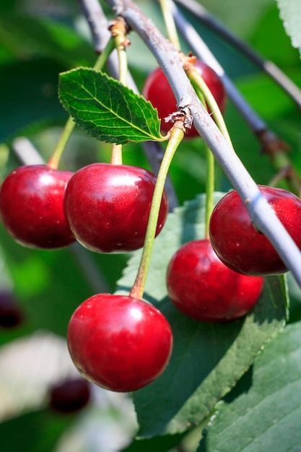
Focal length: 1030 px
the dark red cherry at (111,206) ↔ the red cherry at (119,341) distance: 1 inch
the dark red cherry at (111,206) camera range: 8 inches
